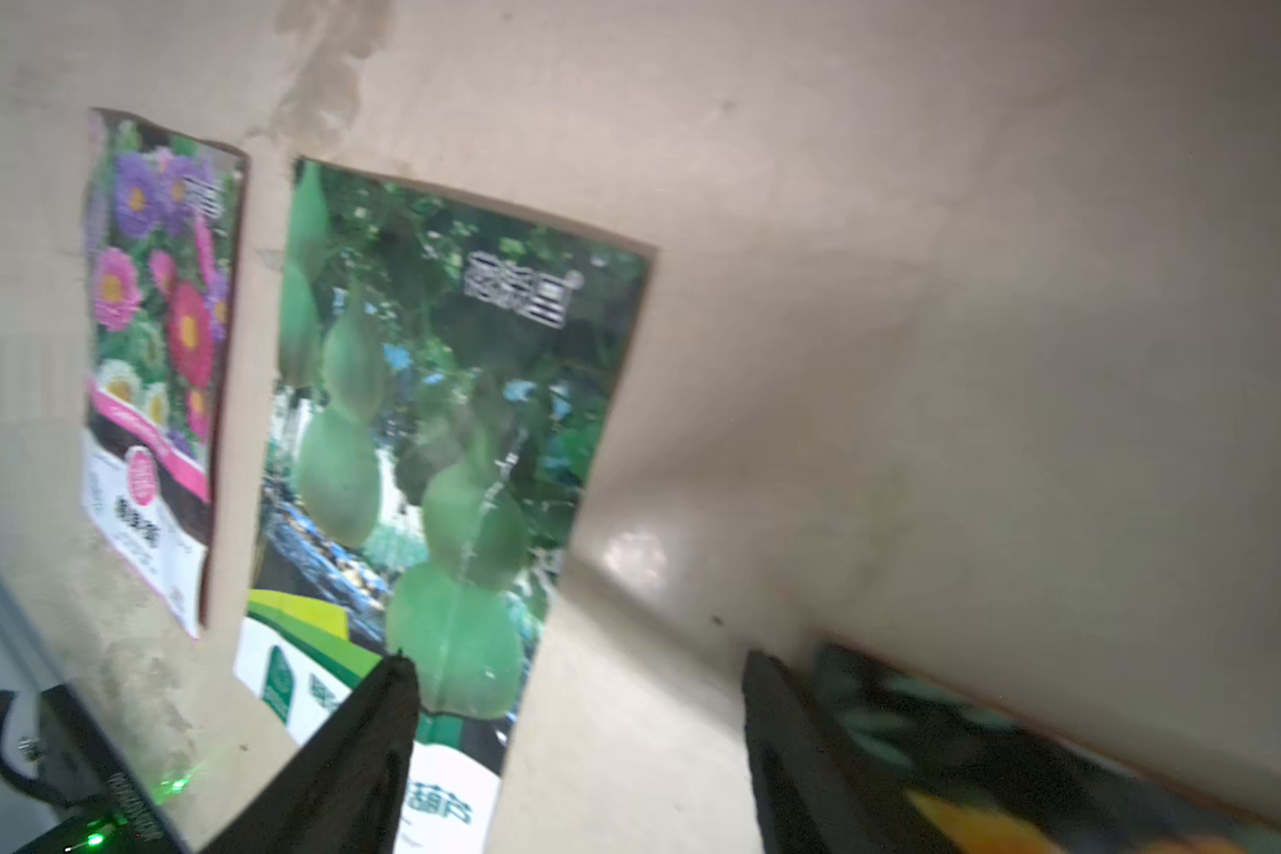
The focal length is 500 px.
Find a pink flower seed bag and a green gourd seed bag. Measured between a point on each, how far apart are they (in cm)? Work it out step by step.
Pink flower seed bag: at (160, 351), depth ≈ 19.5 cm
Green gourd seed bag: at (430, 427), depth ≈ 13.3 cm
Difference across the image ≈ 12.7 cm
Depth difference = 19.5 − 13.3 = 6.2 cm
Distance = √(difference across the image² + depth difference²) = √(12.7² + 6.2²) = 14.1 cm
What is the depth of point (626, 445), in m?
0.108
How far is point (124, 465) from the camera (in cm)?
21.9
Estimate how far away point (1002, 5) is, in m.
0.073
